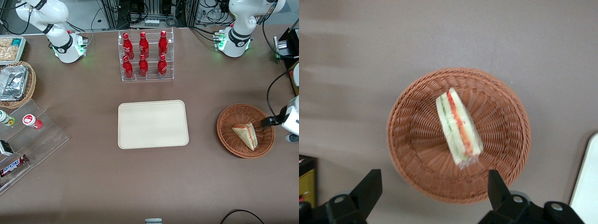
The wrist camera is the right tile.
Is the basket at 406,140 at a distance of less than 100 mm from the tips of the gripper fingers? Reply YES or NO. NO.
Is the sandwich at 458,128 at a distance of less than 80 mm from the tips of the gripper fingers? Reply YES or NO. NO.
